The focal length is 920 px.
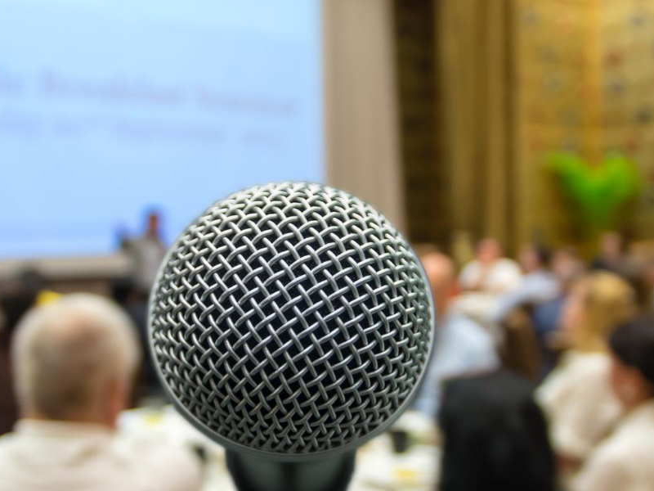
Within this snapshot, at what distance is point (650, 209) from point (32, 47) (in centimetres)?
789

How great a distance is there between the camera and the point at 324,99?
32.0ft

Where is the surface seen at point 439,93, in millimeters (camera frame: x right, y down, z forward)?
(1378, -1865, 11443)

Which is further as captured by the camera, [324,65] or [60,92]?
[324,65]

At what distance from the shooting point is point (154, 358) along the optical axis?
0.60 m

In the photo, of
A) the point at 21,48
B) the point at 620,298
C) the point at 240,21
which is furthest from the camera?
the point at 240,21

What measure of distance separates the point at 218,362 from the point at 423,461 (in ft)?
7.52

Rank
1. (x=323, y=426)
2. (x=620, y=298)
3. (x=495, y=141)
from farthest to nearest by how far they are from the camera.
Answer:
(x=495, y=141)
(x=620, y=298)
(x=323, y=426)

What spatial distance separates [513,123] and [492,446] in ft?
33.3

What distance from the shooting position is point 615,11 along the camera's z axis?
12169 millimetres

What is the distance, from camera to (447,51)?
36.3 feet

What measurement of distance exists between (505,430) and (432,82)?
10295mm

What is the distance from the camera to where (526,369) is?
509 cm

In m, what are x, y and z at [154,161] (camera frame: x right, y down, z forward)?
(-1.56, -0.76, 8.32)

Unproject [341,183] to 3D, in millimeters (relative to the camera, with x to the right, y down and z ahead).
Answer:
(154, -681, 10227)

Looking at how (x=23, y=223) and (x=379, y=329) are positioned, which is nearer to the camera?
(x=379, y=329)

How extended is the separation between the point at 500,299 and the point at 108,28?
4.14m

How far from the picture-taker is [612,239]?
10207mm

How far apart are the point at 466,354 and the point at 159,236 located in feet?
14.2

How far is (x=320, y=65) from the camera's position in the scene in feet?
31.9

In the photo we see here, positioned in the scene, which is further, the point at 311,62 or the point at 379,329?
the point at 311,62

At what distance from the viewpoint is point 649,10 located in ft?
38.8

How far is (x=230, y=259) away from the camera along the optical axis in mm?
595
